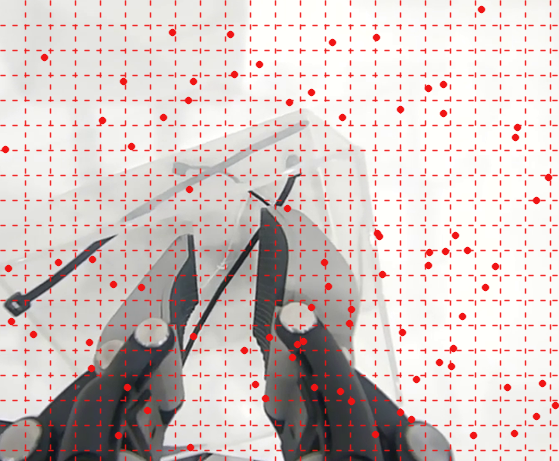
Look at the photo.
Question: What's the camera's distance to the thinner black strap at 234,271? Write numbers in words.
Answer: One hundred forty-four millimetres.

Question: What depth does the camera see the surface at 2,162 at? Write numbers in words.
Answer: One hundred nine millimetres.

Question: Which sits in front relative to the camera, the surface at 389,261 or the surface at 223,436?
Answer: The surface at 389,261.

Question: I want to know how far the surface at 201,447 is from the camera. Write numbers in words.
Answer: One hundred ninety-nine millimetres.

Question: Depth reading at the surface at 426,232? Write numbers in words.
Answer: One hundred forty-nine millimetres.

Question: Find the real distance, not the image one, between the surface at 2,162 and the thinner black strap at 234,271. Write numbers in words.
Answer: Eighty-nine millimetres.

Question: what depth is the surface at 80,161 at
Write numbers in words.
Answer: One hundred fourteen millimetres.

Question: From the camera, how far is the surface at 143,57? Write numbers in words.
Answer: One hundred three millimetres.

